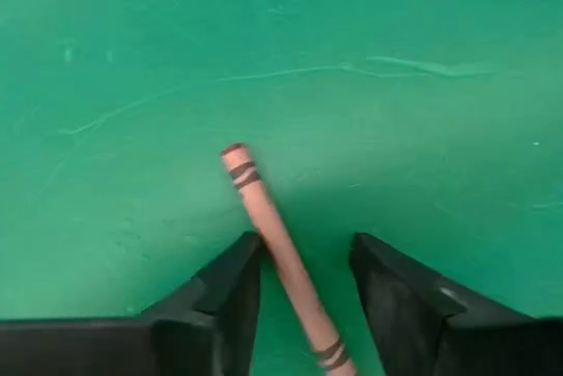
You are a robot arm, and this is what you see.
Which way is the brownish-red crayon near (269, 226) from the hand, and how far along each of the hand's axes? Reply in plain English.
0.5 inches left, 0.4 inches up and 0.0 inches back to get there.
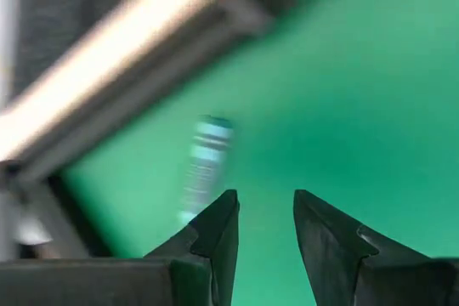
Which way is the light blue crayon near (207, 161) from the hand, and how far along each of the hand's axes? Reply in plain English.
1.1 inches left, 0.1 inches up and 1.5 inches forward to get there.
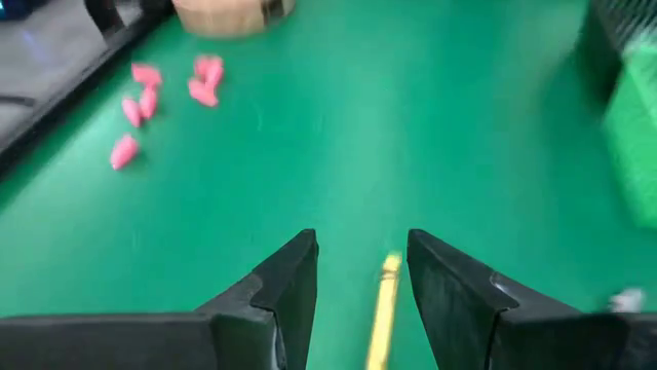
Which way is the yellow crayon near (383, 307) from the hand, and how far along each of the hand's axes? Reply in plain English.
0.7 inches right, 2.6 inches down and 1.9 inches forward to get there.
